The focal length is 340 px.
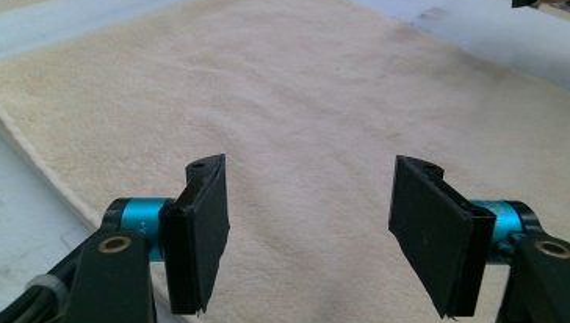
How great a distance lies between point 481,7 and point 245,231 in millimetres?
460

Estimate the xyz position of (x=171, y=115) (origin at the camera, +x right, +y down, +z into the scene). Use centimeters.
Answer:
(-8.1, -3.3, 24.1)

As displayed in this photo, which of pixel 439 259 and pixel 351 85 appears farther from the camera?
pixel 351 85

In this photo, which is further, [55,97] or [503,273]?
[55,97]

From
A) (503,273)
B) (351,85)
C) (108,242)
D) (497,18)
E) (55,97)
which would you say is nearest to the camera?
(108,242)

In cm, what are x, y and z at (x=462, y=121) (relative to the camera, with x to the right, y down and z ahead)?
(14.3, -3.2, 27.5)

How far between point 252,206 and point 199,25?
0.200 m

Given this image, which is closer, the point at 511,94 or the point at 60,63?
the point at 60,63

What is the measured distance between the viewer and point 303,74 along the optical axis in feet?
0.942

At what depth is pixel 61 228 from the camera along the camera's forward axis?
17.7 cm

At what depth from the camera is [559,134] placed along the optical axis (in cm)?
28.2

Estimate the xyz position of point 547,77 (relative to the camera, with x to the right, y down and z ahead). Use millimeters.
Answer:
(262, -84, 344)

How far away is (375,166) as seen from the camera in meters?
0.233

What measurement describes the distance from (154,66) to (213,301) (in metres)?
0.194

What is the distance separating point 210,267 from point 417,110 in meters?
0.237

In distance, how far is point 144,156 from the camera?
21.6cm

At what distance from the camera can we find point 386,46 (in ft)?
1.071

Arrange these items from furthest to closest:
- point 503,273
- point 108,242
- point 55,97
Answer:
point 55,97
point 503,273
point 108,242

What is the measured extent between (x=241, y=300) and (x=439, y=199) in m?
0.117

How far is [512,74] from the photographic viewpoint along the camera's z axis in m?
0.338

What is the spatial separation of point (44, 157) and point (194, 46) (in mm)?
150

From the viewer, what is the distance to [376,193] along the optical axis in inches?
8.58

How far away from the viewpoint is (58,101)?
23.1cm
